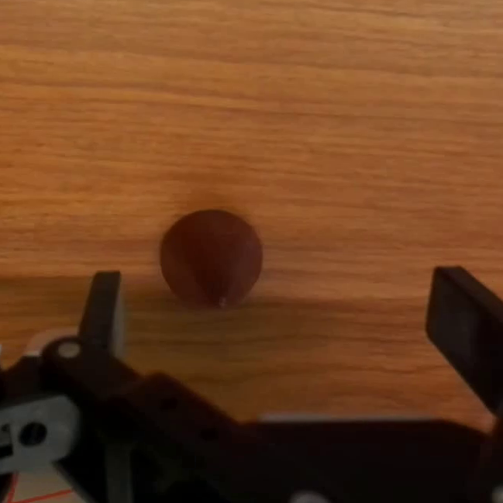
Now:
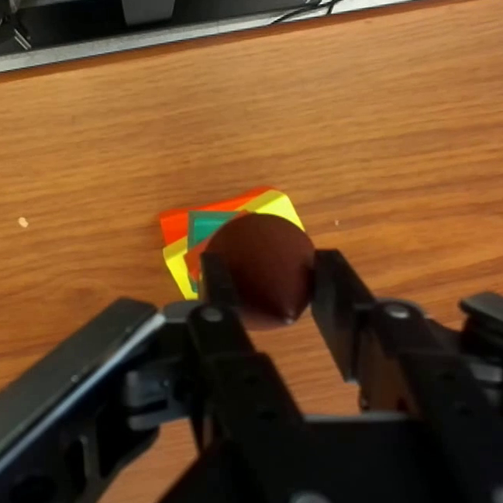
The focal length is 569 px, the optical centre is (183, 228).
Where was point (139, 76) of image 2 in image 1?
out of view
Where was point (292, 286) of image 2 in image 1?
moved
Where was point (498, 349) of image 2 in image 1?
on the gripper
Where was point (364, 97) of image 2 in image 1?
out of view
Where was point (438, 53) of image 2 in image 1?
out of view
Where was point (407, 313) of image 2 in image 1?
on the gripper
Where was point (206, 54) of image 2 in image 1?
out of view
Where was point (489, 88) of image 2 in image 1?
out of view
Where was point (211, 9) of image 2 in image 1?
out of view
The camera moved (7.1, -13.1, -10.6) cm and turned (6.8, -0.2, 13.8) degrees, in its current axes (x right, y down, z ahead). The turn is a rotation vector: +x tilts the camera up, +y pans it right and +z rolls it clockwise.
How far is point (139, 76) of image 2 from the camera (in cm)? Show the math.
Same point in image 1: out of view, so can't triangulate
Estimated depth ≈ 28.6 cm
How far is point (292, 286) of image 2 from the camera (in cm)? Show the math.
Same point in image 1: it moved, so can't triangulate
Estimated depth ≈ 16.8 cm
